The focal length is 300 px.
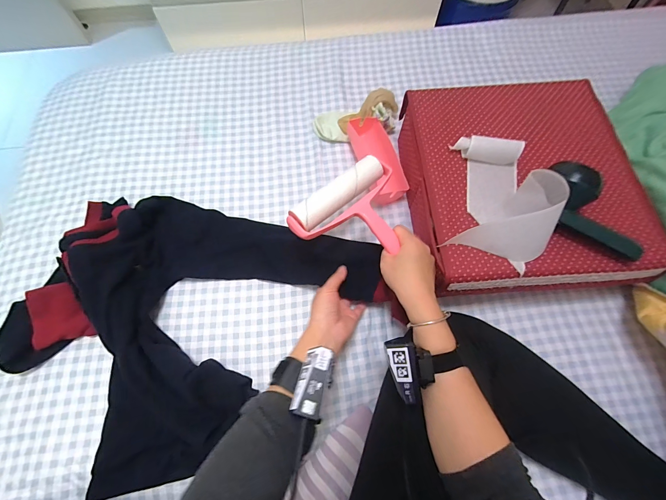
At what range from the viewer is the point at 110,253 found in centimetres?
48.1

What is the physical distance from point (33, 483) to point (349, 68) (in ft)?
2.904

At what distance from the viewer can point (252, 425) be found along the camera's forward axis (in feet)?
0.969

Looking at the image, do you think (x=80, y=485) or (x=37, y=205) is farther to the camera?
(x=37, y=205)

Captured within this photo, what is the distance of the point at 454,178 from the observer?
0.464 m

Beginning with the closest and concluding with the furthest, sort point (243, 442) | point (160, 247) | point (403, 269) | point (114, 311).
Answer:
point (243, 442) < point (403, 269) < point (114, 311) < point (160, 247)

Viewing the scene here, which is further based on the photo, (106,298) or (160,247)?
(160,247)

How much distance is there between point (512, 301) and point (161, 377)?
0.554 meters

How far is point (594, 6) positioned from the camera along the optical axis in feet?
4.437

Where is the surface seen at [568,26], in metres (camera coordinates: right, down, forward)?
(0.570, -0.541, 0.728)

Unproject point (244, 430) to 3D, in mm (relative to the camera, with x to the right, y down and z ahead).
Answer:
(-86, 175, 292)

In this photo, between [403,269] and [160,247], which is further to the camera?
[160,247]

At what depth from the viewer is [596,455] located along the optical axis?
39.1 centimetres

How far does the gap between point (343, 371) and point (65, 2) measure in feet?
6.740

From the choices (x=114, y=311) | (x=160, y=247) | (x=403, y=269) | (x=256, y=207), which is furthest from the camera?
(x=256, y=207)

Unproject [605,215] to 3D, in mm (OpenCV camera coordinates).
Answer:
(400, -50, 442)

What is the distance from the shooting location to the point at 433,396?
0.338m

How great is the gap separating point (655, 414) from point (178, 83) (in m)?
1.052

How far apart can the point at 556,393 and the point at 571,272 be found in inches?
6.59

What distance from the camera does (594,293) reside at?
1.687 feet

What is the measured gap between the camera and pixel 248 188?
1.899ft

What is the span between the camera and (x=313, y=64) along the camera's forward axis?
687mm

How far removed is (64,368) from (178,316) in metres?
0.173
